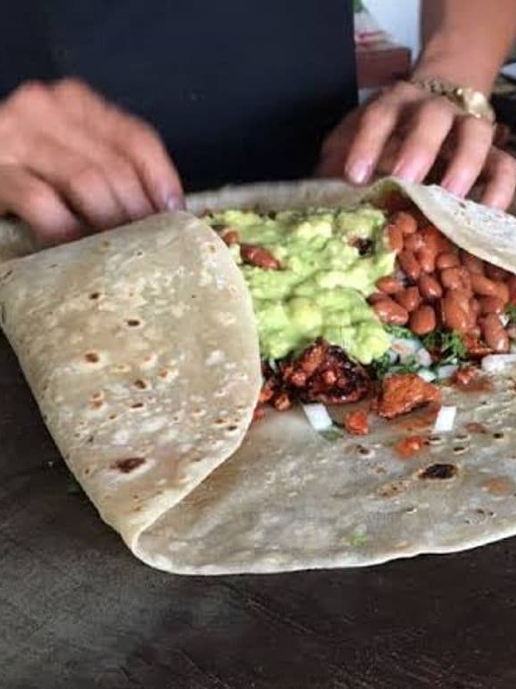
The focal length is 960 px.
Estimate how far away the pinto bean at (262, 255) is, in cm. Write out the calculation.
Opposite edges: (240, 252), (279, 260)
True span ≈ 2.0 cm
Span in pixels = √((279 − 240)² + (260 − 252)²) = 40 px
Depth = focal length × true span ÷ span in pixels = 960 × 2.0 ÷ 40 = 48.0 cm
